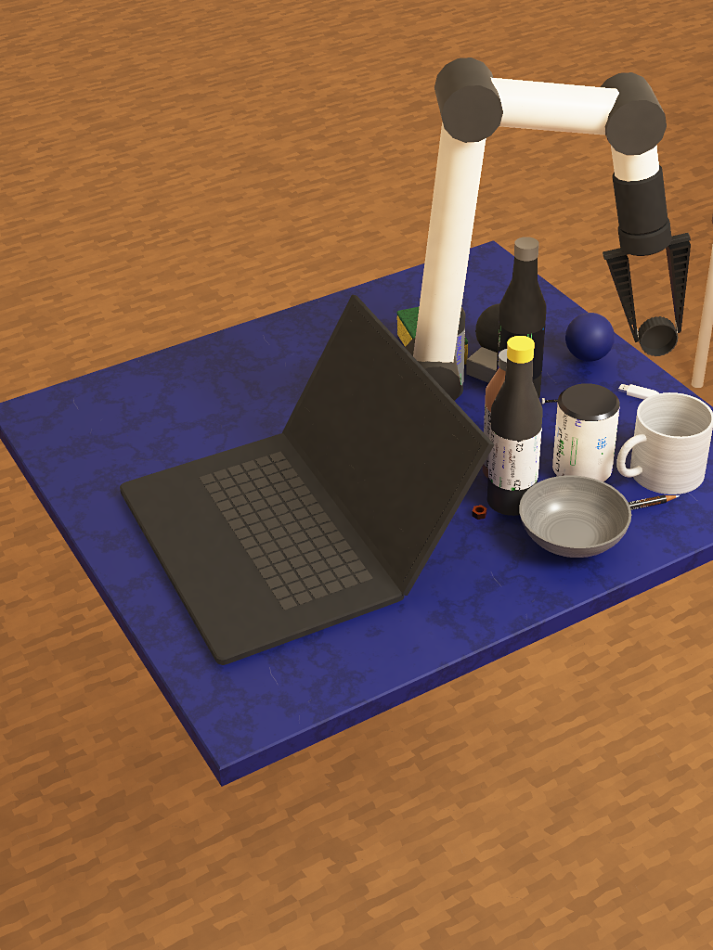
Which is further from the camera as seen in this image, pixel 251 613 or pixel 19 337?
pixel 19 337

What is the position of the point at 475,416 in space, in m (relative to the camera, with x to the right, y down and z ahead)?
(0.157, -0.078, 1.886)

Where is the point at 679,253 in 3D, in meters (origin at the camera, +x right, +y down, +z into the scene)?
(0.381, -0.261, 1.688)

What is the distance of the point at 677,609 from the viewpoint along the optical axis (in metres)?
2.87

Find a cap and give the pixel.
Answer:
(657, 336)

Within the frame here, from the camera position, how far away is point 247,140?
451.9 cm

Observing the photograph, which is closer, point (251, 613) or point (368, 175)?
point (251, 613)

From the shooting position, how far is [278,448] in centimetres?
182.4

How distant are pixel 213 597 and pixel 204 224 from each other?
265.8 centimetres

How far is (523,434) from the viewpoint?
165.3 centimetres

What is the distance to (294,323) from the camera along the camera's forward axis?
2.07m

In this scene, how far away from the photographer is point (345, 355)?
1.76 meters

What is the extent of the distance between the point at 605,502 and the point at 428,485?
243 millimetres

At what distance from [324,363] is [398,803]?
1024 mm

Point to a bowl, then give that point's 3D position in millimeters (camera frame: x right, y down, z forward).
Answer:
[575, 515], at (263, 49, 1722)

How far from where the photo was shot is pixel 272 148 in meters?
4.47

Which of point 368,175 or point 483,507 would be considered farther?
point 368,175

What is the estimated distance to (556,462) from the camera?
1.77m

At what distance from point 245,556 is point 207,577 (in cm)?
5.4
